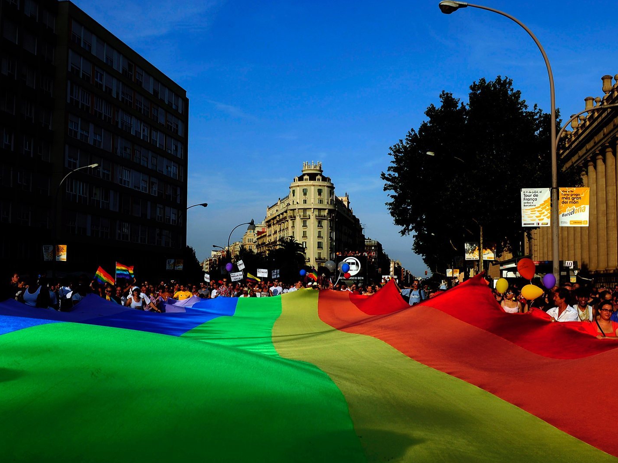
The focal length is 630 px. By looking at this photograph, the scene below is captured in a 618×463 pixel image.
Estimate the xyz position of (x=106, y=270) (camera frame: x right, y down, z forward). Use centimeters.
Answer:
(-1980, 384, 6182)

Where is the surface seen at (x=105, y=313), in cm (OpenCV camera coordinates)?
(-468, 189, 1453)

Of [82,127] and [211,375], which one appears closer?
[211,375]

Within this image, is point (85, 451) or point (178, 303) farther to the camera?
point (178, 303)

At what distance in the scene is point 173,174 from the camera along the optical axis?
242 feet

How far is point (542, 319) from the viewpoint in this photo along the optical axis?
8.98 metres

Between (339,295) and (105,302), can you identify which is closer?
(105,302)

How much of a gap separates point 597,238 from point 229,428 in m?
56.7

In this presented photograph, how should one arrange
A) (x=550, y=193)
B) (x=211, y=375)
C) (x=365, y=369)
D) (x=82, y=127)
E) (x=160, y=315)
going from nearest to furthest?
1. (x=211, y=375)
2. (x=365, y=369)
3. (x=160, y=315)
4. (x=550, y=193)
5. (x=82, y=127)

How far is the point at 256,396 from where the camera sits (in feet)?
15.0

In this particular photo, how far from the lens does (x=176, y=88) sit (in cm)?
7409

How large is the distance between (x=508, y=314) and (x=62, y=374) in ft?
22.9

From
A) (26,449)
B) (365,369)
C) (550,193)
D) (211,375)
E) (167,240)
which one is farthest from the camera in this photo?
(167,240)

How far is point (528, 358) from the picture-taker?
7700 millimetres

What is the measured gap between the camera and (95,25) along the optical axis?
2268 inches

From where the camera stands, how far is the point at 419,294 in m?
25.1

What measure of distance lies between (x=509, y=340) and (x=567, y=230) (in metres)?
64.7

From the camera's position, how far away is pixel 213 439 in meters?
3.74

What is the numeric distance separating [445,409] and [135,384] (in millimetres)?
2604

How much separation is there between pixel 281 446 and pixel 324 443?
0.35 m

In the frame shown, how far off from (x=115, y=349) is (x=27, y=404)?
1.12m

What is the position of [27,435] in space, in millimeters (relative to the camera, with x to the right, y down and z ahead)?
(-1577, 1142, 3534)

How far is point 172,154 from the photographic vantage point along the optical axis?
72981 millimetres
